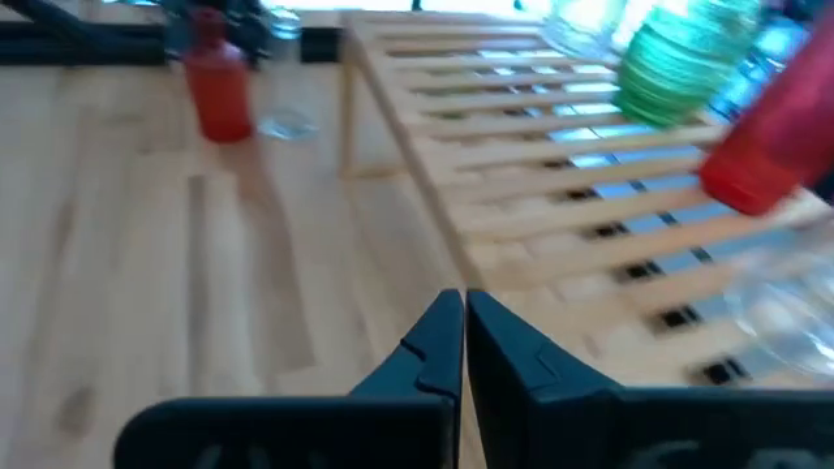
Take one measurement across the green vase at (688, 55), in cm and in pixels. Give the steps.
Real size ~ 6.1 cm
Edge pixels: (643, 24), (725, 80)
Size in the image = sqrt((725 - 643)**2 + (80 - 24)**2) = 99 px
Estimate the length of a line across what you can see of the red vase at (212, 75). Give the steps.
Real size ~ 5.8 cm
Edge pixels: (188, 81), (246, 67)
Size in the image = sqrt((246 - 188)**2 + (81 - 67)**2) = 60 px
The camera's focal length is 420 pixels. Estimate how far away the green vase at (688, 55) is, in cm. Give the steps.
Distance = focal length * real size / size in the image = 420 * 6.1 / 99 = 25.9 cm
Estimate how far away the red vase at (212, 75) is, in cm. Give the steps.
Distance = focal length * real size / size in the image = 420 * 5.8 / 60 = 40.6 cm
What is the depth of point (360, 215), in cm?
42.6
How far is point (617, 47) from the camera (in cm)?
36.1
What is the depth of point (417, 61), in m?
0.31
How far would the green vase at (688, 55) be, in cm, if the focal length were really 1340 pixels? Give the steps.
Distance = focal length * real size / size in the image = 1340 * 6.1 / 99 = 82.6 cm
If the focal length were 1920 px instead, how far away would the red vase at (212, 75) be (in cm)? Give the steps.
Distance = focal length * real size / size in the image = 1920 * 5.8 / 60 = 185.6 cm
